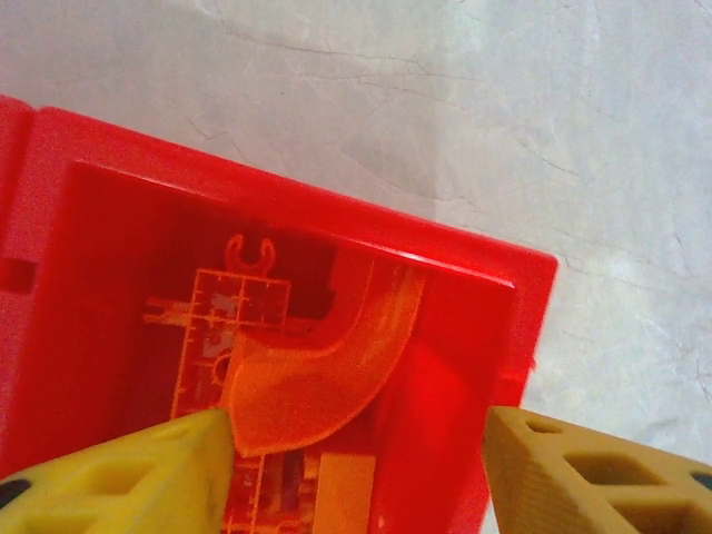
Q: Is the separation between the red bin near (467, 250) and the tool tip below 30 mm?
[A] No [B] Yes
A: A
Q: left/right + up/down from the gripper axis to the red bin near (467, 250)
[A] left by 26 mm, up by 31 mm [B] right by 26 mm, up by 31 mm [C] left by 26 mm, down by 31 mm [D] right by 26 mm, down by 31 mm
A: B
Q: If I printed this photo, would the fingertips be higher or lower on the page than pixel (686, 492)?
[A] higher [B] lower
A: A
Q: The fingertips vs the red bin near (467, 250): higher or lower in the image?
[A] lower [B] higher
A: A
